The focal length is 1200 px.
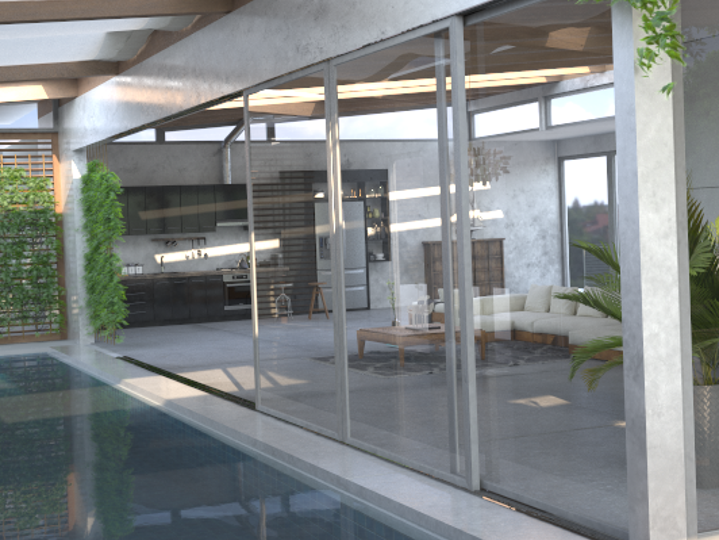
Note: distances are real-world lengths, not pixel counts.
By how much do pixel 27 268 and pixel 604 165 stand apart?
13142 mm

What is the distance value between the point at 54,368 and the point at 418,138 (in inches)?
333

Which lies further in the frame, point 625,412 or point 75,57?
point 75,57

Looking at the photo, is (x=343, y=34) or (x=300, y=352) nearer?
(x=343, y=34)

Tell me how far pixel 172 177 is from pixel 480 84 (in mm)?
13885

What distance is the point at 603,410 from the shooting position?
5.90 meters

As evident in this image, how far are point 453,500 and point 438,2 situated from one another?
2.85m

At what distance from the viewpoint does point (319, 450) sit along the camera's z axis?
8386 mm

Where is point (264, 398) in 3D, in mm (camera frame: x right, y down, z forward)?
(-802, 1078, 10075)

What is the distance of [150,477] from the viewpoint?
795 cm

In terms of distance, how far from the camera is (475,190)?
272 inches

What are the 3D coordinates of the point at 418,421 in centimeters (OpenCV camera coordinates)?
(37, 94, 752)

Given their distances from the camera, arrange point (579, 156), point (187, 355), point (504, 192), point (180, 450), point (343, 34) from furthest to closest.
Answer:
point (187, 355) → point (180, 450) → point (343, 34) → point (504, 192) → point (579, 156)

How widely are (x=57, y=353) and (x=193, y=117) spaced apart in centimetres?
442

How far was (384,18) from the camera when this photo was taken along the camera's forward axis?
7.62 meters

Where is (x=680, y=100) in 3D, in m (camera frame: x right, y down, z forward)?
(1.47, -0.77, 5.52)

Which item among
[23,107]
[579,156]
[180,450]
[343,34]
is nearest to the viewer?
[579,156]

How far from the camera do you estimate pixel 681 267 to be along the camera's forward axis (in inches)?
218

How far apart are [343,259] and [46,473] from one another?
2522 millimetres

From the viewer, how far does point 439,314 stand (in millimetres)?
7186

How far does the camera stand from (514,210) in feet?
21.4

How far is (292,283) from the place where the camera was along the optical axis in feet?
30.7

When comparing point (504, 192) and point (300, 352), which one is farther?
point (300, 352)
